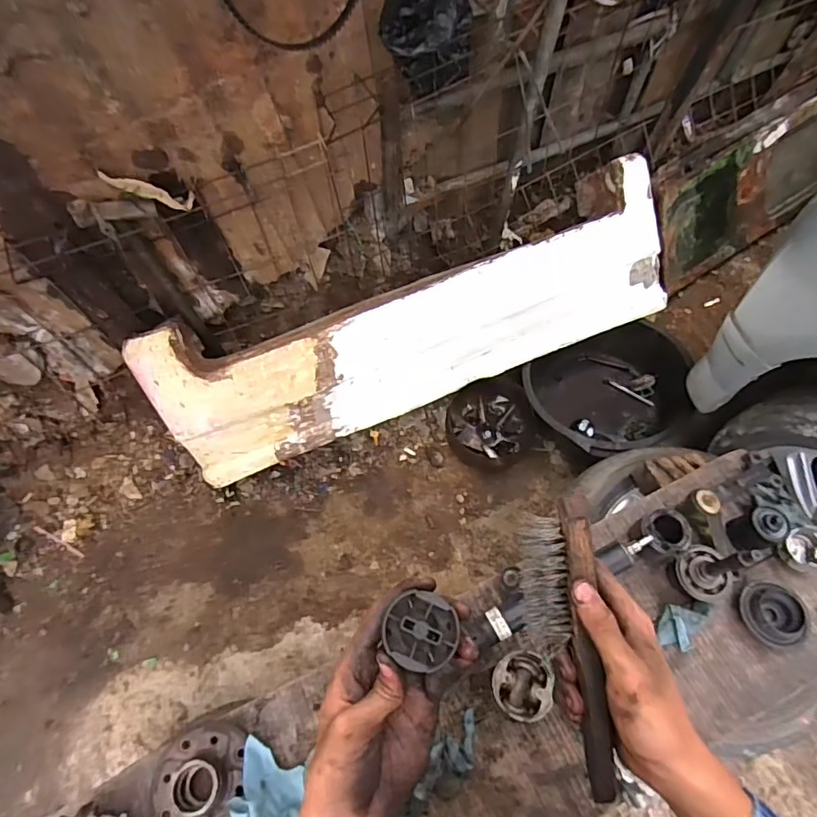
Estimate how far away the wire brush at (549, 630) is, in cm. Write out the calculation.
Edge pixels: (561, 499), (596, 803)
Actual span across the line of sight ≈ 20.3 cm
Span in pixels = sqrt((596 - 561)^2 + (803 - 499)^2) = 306 px
Focal length ≈ 530 px
Depth = focal length * actual span / span in pixels = 530 * 20.3 / 306 = 35.2 cm
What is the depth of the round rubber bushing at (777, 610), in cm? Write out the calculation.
Edge pixels: (738, 613), (807, 613)
Actual span across the line of sight ≈ 10.7 cm
Span in pixels = 807 - 738 = 69 px
Depth = focal length * actual span / span in pixels = 530 * 10.7 / 69 = 82.2 cm
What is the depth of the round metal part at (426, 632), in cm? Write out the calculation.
Edge pixels: (420, 590), (420, 674)
Actual span across the line of sight ≈ 5.3 cm
Span in pixels = 674 - 590 = 84 px
Depth = focal length * actual span / span in pixels = 530 * 5.3 / 84 = 33.4 cm
